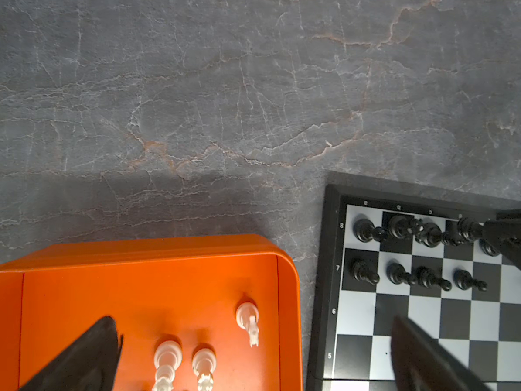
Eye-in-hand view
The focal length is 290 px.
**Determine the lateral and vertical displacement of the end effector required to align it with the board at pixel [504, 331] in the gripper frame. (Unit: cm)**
right by 22.7 / down by 15.8

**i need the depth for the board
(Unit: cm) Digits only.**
26.5

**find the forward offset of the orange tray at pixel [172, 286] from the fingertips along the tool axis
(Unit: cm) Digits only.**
9.9

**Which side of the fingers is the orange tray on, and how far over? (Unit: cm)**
left by 6.1

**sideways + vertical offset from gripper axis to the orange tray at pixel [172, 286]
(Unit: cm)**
left by 6.1 / down by 9.0

